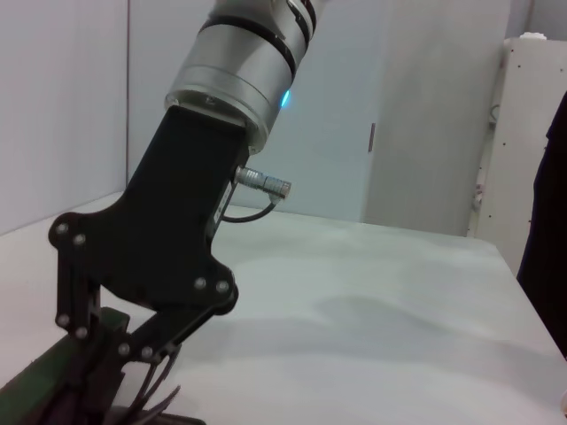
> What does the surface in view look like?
It is a plain, smooth white surface with pale walls or panels behind it.
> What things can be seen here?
There is a silver and black robot arm with a gripper, a cable with a metal connector, something green at the lower left, a white surface, pale panels and something black at the right edge.
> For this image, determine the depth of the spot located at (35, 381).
Around 8.9 inches.
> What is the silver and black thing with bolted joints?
It is a robot arm with a gripper on its end.
